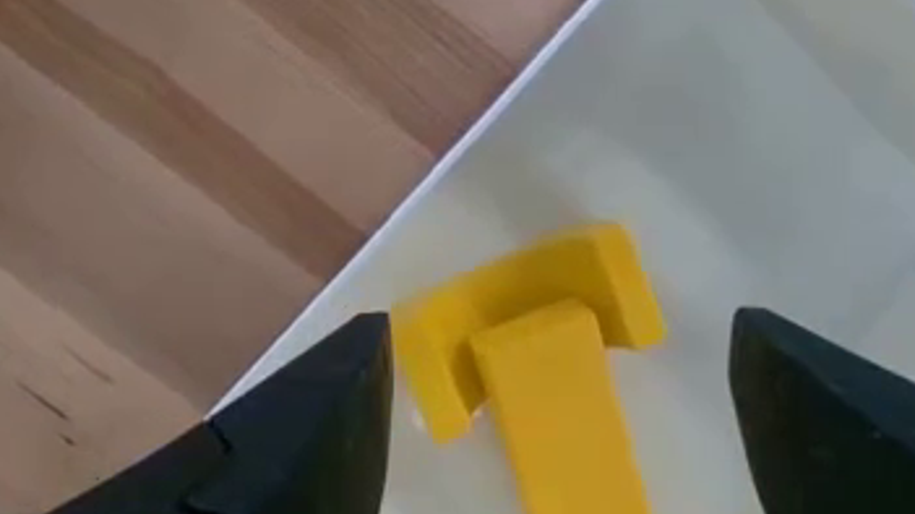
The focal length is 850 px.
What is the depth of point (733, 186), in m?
0.239
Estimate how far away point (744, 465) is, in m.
0.245
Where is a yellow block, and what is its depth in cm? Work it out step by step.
Position in the image: (540, 356)
Edge pixels: (522, 496), (631, 461)
Span in the image = √((631 − 522)² + (496 − 461)²) = 114 px
Physical span ≈ 2.9 cm
Depth = focal length × physical span ÷ span in the image = 850 × 2.9 ÷ 114 = 21.6 cm
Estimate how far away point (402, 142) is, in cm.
22.4
